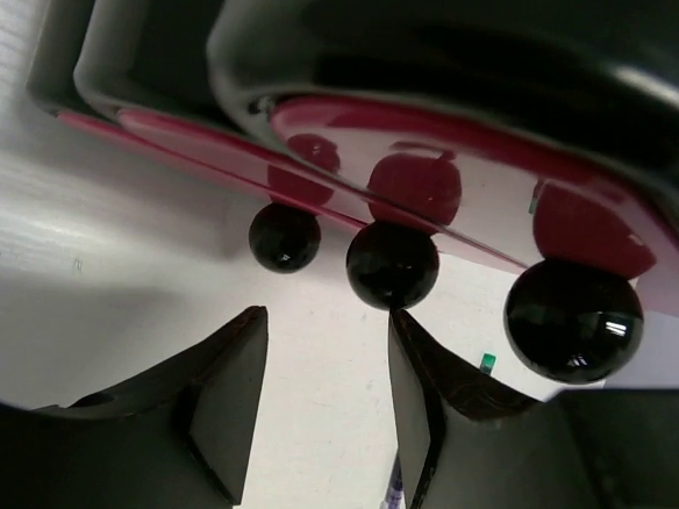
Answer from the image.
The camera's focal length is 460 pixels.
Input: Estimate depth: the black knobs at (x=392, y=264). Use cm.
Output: Its depth is about 14.1 cm.
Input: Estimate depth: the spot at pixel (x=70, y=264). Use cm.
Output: Its depth is about 17.1 cm.
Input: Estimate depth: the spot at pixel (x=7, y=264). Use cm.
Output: Its depth is about 15.8 cm.
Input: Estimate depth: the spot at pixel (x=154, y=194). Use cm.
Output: Its depth is about 18.7 cm.
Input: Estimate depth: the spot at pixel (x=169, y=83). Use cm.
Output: Its depth is about 7.5 cm.
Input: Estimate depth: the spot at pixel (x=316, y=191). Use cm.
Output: Its depth is about 12.5 cm.
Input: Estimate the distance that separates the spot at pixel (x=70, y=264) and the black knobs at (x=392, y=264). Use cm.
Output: ~12.2 cm
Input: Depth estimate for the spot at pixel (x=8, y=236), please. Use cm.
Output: Depth: 15.7 cm.
